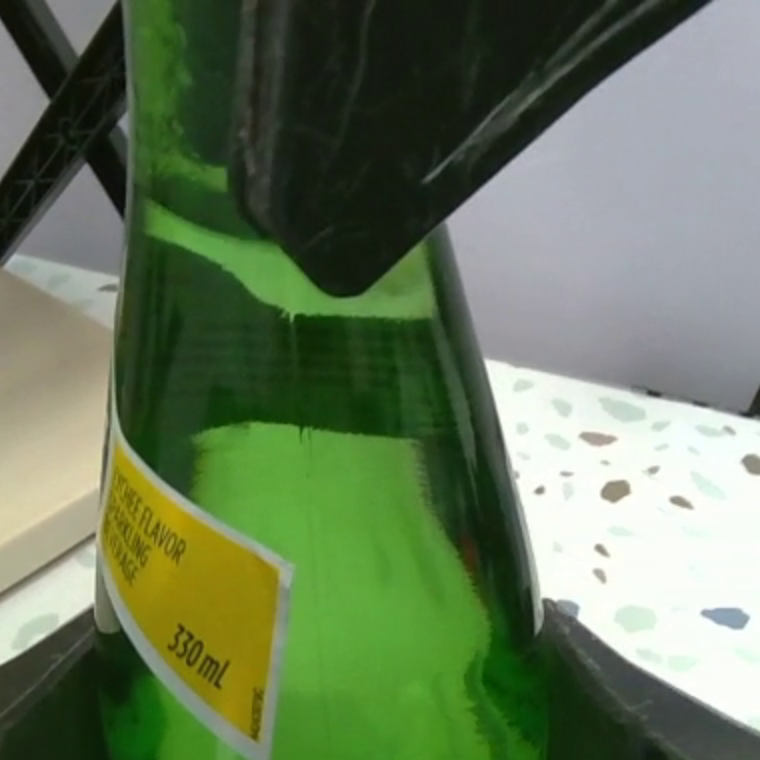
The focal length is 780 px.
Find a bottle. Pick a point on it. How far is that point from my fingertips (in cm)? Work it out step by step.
Where the fingertips would meet: pixel (337, 615), depth: about 14.8 cm
Bottle: pixel (321, 609), depth: about 8.5 cm
Ahead = object depth - fingertip depth = 8.5 - 14.8 = -6.3 cm
Right of the fingertips: about 0.2 cm
Down from the fingertips: about -1.1 cm
Total distance = sqrt(ahead^2 + right^2 + down^2) = sqrt((-6.3)^2 + 0.2^2 + (-1.1)^2) = 6.4 cm
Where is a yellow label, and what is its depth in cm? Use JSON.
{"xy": [197, 591], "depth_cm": 8.5}
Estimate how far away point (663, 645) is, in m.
0.32
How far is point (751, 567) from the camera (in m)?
0.36
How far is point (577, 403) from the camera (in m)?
0.45
